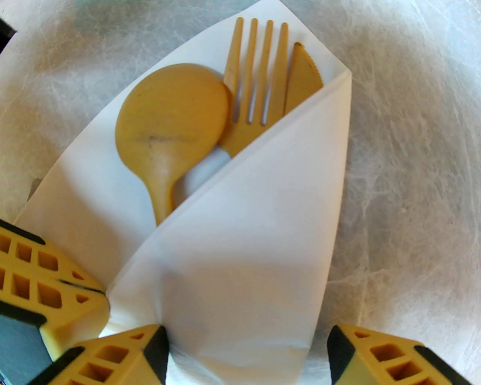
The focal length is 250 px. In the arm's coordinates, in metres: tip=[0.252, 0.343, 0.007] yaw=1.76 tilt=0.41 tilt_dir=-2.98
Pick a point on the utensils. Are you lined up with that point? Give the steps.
Utensils: pixel (244, 135)
Spot straight below the gripper: (248, 331)
Error right in the image ≈ -0.001 m
Error up in the image ≈ 0.073 m
Image right, in the arm's axes = (cos(yaw), sin(yaw)) = (cos(1.76), sin(1.76)) = (-0.188, 0.982)
Image up, in the arm's axes = (-sin(yaw), cos(yaw)) = (-0.982, -0.188)
Move = error right * image right + error up * image up = -0.001 * (-0.188, 0.982) + 0.073 * (-0.982, -0.188) = (-0.071, -0.015) m
Target = tip + move = (0.252, 0.343) + (-0.071, -0.015) = (0.181, 0.328) m
Distance to move = sqrt((-0.071)^2 + (-0.015)^2) = 0.073 m
Lined up (within 0.02 m)? 0.073 >= 0.02, so no
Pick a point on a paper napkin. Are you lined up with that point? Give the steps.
Paper napkin: pixel (241, 244)
Spot straight below the gripper: (248, 331)
Error right in the image ≈ -0.002 m
Error up in the image ≈ 0.037 m
Image right, in the arm's axes = (cos(yaw), sin(yaw)) = (cos(1.76), sin(1.76)) = (-0.188, 0.982)
Image up, in the arm's axes = (-sin(yaw), cos(yaw)) = (-0.982, -0.188)
Move = error right * image right + error up * image up = -0.002 * (-0.188, 0.982) + 0.037 * (-0.982, -0.188) = (-0.036, -0.009) m
Target = tip + move = (0.252, 0.343) + (-0.036, -0.009) = (0.216, 0.334) m
Distance to move = sqrt((-0.036)^2 + (-0.009)^2) = 0.037 m
Lined up (within 0.02 m)? 0.037 >= 0.02, so no
